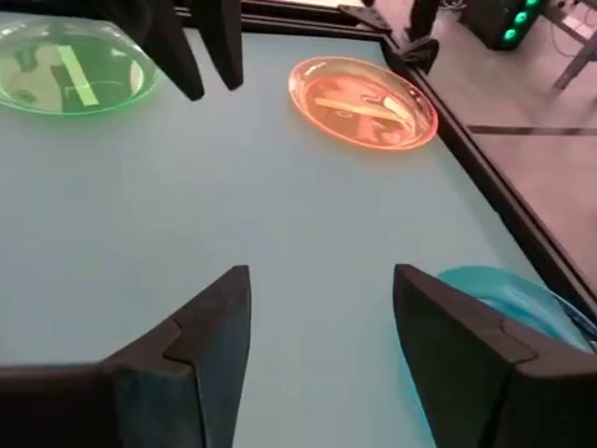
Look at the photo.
At what distance from the camera does the point at x=271, y=203 appear, in metres? Number only.
0.307

Pick the farther one: the cyan plate at x=518, y=305 or the point at x=243, y=137.
point at x=243, y=137

How far is the point at x=15, y=220 from where the picture was taken, in metres? Number only.
0.245

Is the point at x=152, y=163 more in the foreground than the point at x=529, y=128?
Yes.

Is the gap between the camera and the point at x=562, y=149 smaller than 2 m?
No.

Distance of the point at x=562, y=149 relative to the point at x=271, y=203, in metres? Number only.
2.581

Between the point at x=15, y=220 and the cyan plate at x=518, y=305, what's the distance, in metres? Number only.
0.345

Looking at this photo, what's the depth of the point at x=294, y=258, in metres? Number only.
0.280

